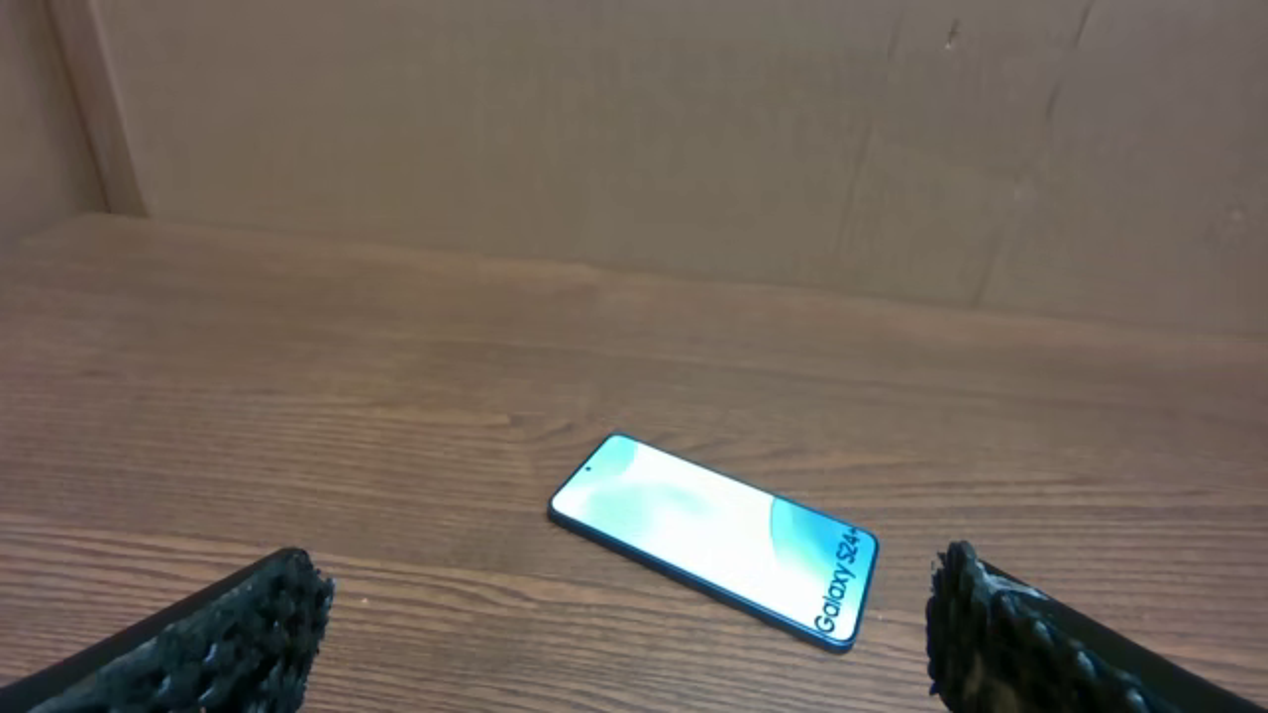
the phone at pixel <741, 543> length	0.157 meters
